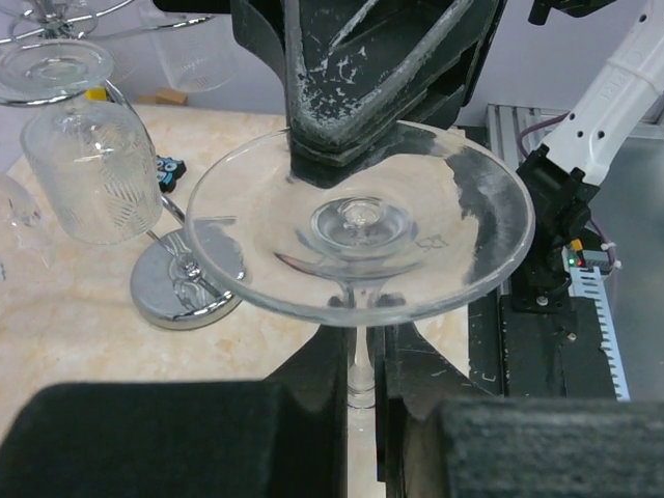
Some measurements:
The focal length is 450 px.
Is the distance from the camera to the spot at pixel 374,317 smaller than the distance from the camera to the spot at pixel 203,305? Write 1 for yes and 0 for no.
1

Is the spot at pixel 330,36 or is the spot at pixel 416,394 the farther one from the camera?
spot at pixel 330,36

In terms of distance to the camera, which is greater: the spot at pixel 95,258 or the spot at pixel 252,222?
spot at pixel 95,258

